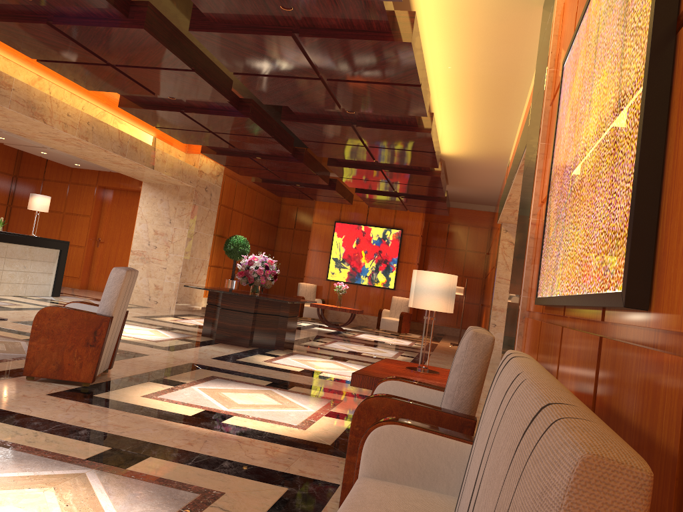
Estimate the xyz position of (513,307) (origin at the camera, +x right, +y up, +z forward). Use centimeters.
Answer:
(146, -64, 501)

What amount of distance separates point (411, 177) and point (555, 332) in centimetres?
852

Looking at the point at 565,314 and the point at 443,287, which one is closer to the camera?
the point at 565,314

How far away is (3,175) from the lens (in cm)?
1530

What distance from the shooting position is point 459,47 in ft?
24.0

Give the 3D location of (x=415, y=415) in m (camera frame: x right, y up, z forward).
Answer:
(0.34, -0.84, 2.72)

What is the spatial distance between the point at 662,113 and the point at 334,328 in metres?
12.7

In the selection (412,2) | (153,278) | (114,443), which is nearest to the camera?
(114,443)

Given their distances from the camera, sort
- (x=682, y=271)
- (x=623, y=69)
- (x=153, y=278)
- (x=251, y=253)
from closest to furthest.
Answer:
(x=682, y=271) < (x=623, y=69) < (x=153, y=278) < (x=251, y=253)

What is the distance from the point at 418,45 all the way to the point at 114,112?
6809 millimetres

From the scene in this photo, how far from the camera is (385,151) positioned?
942 cm

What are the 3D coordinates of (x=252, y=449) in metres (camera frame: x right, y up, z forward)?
(-0.55, -1.34, 3.65)

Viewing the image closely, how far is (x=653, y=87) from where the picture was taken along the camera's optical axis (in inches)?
59.0

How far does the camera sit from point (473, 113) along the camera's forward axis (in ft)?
31.9

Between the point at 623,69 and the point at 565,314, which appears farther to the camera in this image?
the point at 565,314

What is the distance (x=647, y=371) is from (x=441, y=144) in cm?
1088

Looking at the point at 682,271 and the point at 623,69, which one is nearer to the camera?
the point at 682,271

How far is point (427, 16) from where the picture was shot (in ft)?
21.7

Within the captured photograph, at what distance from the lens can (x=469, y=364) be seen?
110 inches

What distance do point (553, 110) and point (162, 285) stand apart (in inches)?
413

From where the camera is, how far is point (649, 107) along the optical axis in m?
1.49

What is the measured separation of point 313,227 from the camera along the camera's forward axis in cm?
1736

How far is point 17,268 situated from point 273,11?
823 centimetres
